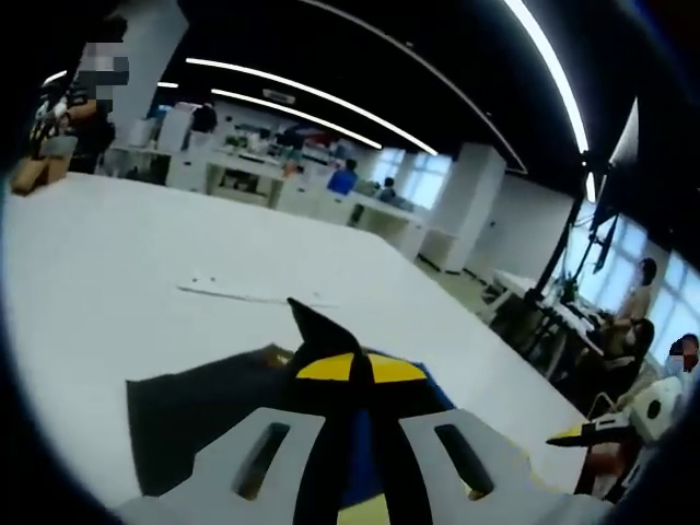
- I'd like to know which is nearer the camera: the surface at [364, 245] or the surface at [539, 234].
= surface at [364, 245]
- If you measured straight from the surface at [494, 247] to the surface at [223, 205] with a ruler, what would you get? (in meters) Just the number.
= 4.76
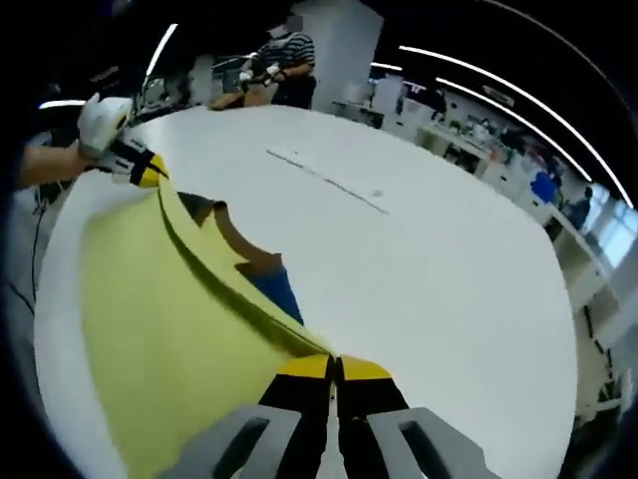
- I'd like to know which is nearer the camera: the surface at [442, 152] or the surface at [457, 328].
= surface at [457, 328]
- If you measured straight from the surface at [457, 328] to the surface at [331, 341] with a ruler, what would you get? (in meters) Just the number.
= 0.12
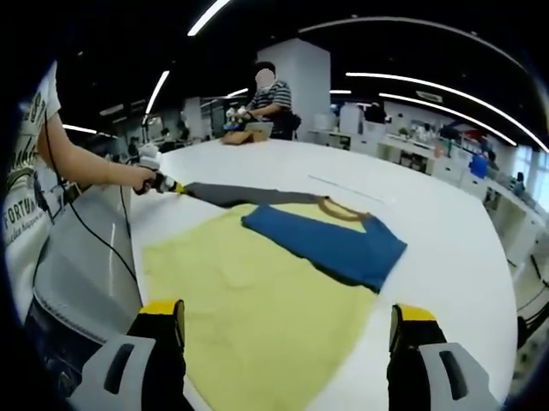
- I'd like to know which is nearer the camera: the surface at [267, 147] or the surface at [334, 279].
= surface at [334, 279]
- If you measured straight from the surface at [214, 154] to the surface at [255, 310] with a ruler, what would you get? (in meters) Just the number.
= 1.06
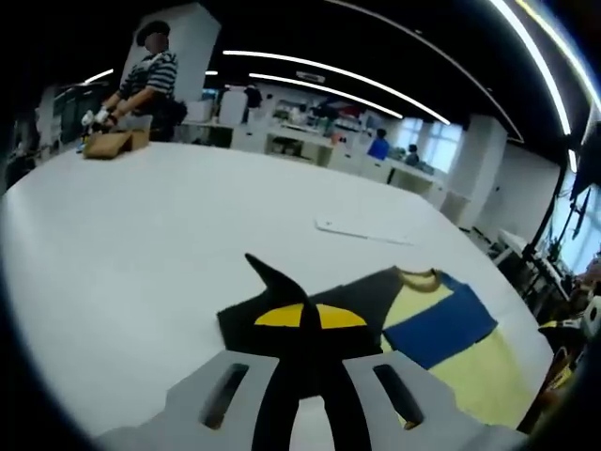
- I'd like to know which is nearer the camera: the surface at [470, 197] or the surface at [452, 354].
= surface at [452, 354]
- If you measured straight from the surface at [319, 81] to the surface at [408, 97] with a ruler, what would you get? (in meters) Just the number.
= 2.78
